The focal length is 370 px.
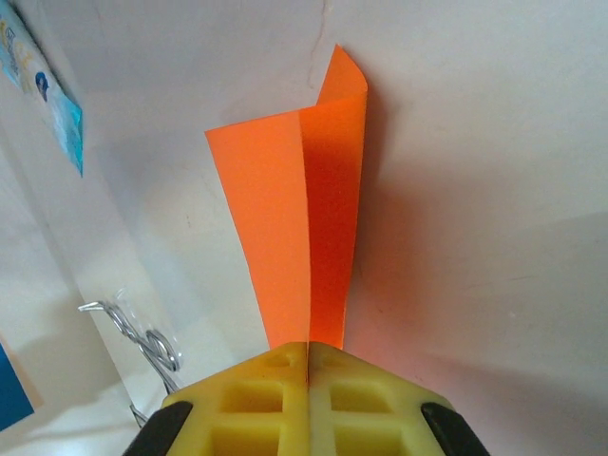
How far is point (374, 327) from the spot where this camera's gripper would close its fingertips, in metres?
0.039

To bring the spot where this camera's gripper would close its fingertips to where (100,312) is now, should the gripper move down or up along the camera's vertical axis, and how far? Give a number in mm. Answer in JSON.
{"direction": "down", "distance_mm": 96}

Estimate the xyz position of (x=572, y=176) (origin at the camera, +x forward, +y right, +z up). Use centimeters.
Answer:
(7.0, 5.1, 1.0)

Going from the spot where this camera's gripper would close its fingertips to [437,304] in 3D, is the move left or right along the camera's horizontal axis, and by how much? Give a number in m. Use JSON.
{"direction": "right", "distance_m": 0.036}

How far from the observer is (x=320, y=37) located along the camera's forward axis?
101 millimetres

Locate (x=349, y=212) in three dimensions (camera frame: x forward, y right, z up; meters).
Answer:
(0.099, 0.012, 0.004)

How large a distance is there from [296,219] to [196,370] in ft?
0.758

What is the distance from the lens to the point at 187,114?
0.545ft

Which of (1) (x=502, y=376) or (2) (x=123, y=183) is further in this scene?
(2) (x=123, y=183)

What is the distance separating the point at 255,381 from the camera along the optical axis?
7.2 centimetres

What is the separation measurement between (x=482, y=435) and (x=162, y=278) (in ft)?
0.758

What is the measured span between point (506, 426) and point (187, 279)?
191 mm

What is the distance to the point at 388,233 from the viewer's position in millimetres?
107

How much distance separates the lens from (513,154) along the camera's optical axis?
76 mm

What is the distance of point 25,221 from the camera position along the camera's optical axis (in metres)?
0.651

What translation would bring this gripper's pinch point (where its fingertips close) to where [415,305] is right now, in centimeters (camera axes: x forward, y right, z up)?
(1.5, 3.2, 1.1)

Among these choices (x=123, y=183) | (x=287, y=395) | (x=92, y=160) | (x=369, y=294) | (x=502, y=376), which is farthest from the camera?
(x=92, y=160)

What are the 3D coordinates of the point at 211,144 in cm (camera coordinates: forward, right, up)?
(15.6, -3.8, 3.5)

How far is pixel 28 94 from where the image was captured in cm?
32.8

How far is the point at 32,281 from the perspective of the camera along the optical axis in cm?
63.8

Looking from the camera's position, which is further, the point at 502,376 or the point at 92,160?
the point at 92,160

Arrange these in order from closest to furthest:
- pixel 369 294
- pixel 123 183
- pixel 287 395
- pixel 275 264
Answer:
1. pixel 287 395
2. pixel 369 294
3. pixel 275 264
4. pixel 123 183

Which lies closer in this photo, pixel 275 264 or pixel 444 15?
pixel 444 15

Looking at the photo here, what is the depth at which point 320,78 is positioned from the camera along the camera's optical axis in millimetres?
105

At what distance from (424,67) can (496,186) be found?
0.031 m

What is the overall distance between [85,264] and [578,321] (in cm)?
56.4

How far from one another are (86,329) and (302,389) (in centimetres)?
73.1
